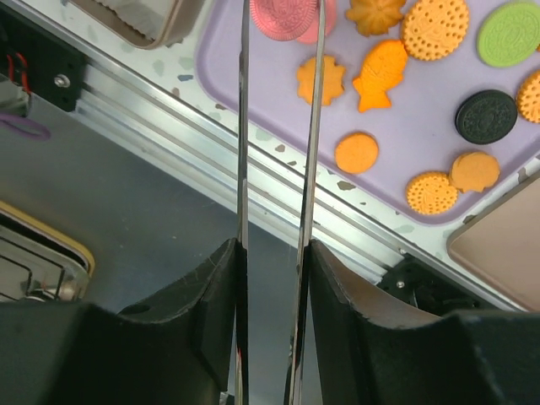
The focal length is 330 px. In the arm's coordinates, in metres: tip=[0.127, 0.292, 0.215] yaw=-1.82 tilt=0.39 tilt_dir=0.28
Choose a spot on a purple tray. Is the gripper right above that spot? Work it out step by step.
Purple tray: pixel (417, 137)
Going straight down, the gripper lands at: (317, 119)
Error right in the image ≈ 0.094 m
Error up in the image ≈ -0.012 m
Image right, in the arm's axes = (cos(yaw), sin(yaw)) = (cos(-1.82), sin(-1.82)) = (-0.247, -0.969)
Image up, in the arm's axes = (-sin(yaw), cos(yaw)) = (0.969, -0.247)
Move = error right * image right + error up * image up = 0.094 * (-0.247, -0.969) + (-0.012) * (0.969, -0.247) = (-0.035, -0.088) m
Goal = tip + move = (0.127, 0.292) + (-0.035, -0.088) = (0.092, 0.204) m
Length of the move = sqrt((-0.035)^2 + (-0.088)^2) = 0.095 m
Lined up (within 0.02 m)? 0.095 >= 0.02, so no
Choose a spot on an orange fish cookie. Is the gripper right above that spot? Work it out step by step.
Orange fish cookie: pixel (385, 63)
Going straight down, the gripper lands at: (317, 119)
Error right in the image ≈ 0.053 m
Error up in the image ≈ 0.054 m
Image right, in the arm's axes = (cos(yaw), sin(yaw)) = (cos(-1.82), sin(-1.82)) = (-0.247, -0.969)
Image up, in the arm's axes = (-sin(yaw), cos(yaw)) = (0.969, -0.247)
Move = error right * image right + error up * image up = 0.053 * (-0.247, -0.969) + 0.054 * (0.969, -0.247) = (0.039, -0.065) m
Goal = tip + move = (0.127, 0.292) + (0.039, -0.065) = (0.166, 0.227) m
Length of the move = sqrt(0.039^2 + (-0.065)^2) = 0.076 m
Lined up (within 0.02 m)? 0.076 >= 0.02, so no
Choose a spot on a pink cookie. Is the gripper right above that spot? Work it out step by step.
Pink cookie: pixel (282, 20)
Going straight down, the gripper lands at: (317, 119)
Error right in the image ≈ -0.019 m
Error up in the image ≈ 0.086 m
Image right, in the arm's axes = (cos(yaw), sin(yaw)) = (cos(-1.82), sin(-1.82)) = (-0.247, -0.969)
Image up, in the arm's axes = (-sin(yaw), cos(yaw)) = (0.969, -0.247)
Move = error right * image right + error up * image up = -0.019 * (-0.247, -0.969) + 0.086 * (0.969, -0.247) = (0.088, -0.003) m
Goal = tip + move = (0.127, 0.292) + (0.088, -0.003) = (0.215, 0.289) m
Length of the move = sqrt(0.088^2 + (-0.003)^2) = 0.088 m
Lined up (within 0.02 m)? 0.088 >= 0.02, so no
